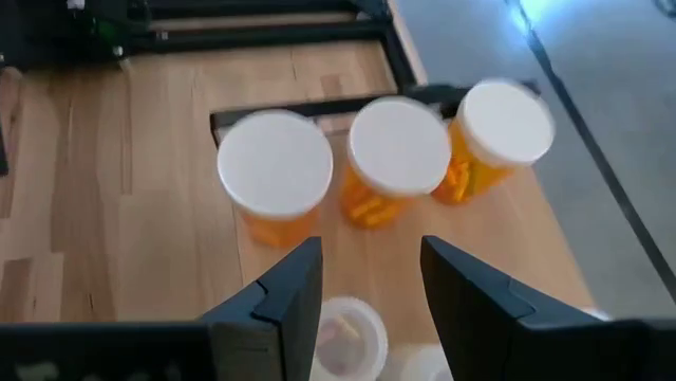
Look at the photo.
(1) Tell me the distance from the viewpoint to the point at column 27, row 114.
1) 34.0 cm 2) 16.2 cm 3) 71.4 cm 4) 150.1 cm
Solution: 1) 34.0 cm
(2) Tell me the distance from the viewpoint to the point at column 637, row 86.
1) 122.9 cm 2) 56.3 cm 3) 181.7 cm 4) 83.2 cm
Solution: 3) 181.7 cm
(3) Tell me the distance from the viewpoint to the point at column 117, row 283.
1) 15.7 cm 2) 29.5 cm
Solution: 2) 29.5 cm
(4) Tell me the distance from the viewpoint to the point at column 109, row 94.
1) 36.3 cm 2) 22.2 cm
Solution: 1) 36.3 cm
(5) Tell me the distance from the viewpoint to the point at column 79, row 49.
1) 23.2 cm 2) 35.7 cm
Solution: 2) 35.7 cm
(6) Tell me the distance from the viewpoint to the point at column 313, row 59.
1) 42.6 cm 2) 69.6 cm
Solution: 1) 42.6 cm
